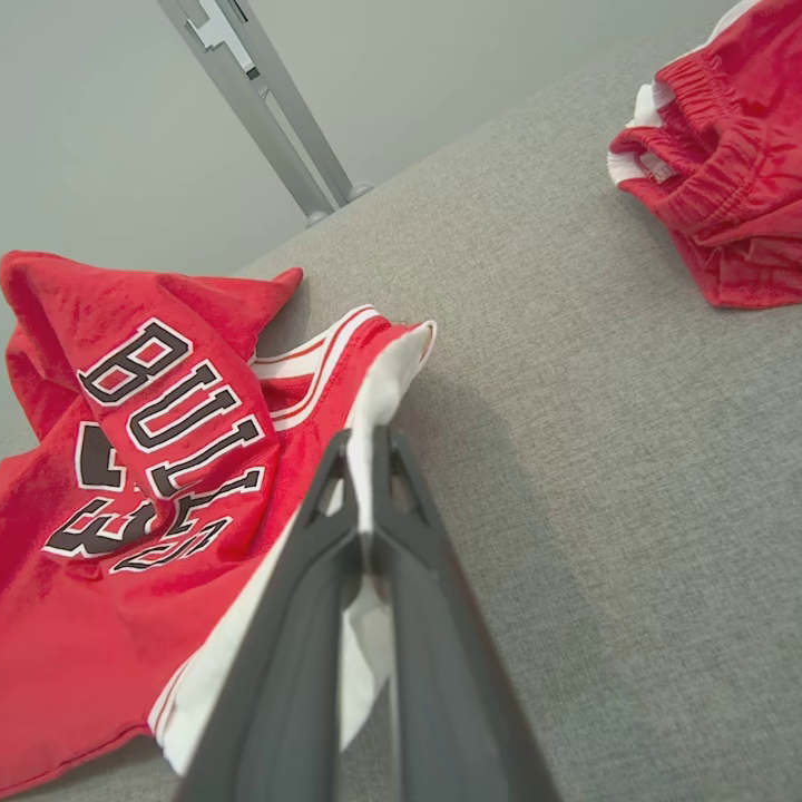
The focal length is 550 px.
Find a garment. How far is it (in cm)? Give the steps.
Pixel: (121, 525)
Endpoints: (81, 762), (224, 278)
Span in the image = sqrt((224 - 81)**2 + (762 - 278)**2) = 505 px
Physical span ~ 24.0 cm
Depth = focal length * physical span / span in the image = 550 * 24.0 / 505 = 26.1 cm
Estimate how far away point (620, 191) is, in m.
0.275
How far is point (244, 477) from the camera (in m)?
0.269
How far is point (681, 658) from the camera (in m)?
0.156
